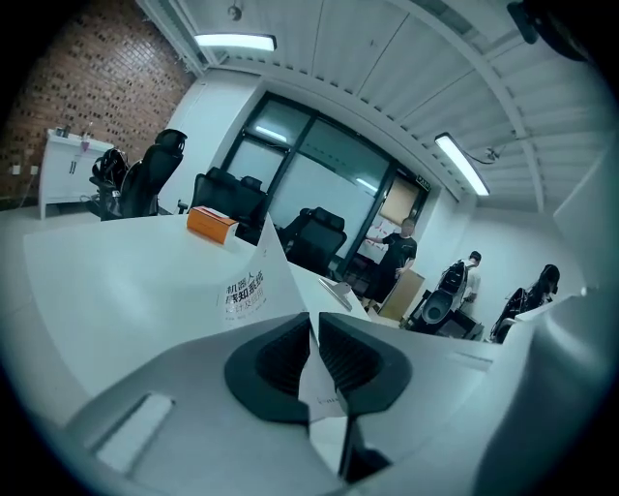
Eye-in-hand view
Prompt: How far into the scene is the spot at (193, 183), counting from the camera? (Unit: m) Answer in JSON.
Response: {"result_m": 1.69}

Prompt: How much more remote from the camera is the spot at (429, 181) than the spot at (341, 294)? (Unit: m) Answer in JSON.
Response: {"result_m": 1.66}

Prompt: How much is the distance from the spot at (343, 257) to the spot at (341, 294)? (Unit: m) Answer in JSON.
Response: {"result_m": 2.06}

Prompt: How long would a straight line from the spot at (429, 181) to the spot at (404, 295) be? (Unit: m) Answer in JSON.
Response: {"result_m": 2.17}

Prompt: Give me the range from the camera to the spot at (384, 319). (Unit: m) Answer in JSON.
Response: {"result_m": 2.31}

